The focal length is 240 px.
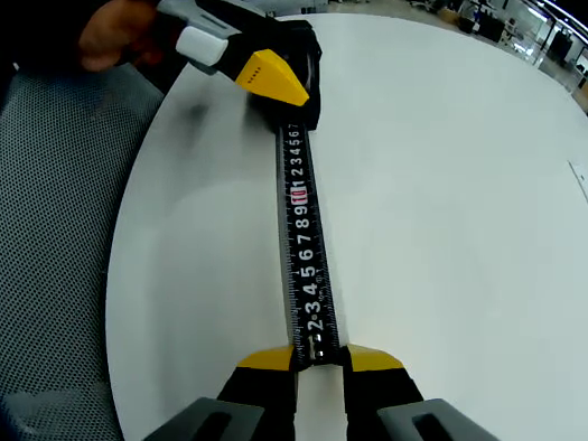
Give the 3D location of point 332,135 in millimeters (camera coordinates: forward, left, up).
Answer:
(189, -31, 71)

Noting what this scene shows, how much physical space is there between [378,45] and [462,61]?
0.164 metres

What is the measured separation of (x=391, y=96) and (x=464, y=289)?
0.198m

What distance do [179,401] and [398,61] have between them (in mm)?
429

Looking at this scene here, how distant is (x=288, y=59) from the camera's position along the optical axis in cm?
14.7

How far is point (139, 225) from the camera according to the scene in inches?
6.77

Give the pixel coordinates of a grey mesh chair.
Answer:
[48, 297]

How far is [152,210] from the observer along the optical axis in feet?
0.578

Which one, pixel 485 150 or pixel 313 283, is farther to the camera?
pixel 485 150

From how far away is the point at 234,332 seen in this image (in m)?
0.129

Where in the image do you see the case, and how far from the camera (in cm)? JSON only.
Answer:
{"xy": [299, 54], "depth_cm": 14.6}

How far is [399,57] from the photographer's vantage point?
257 mm

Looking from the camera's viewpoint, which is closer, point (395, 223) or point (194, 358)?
point (194, 358)

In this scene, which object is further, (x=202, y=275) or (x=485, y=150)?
(x=485, y=150)

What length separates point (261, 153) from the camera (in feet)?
0.615

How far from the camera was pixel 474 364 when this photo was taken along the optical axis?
0.100 metres

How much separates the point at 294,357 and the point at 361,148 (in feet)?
0.518

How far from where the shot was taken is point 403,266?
0.447 ft

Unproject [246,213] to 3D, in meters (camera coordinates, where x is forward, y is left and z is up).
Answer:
(0.164, 0.033, 0.005)
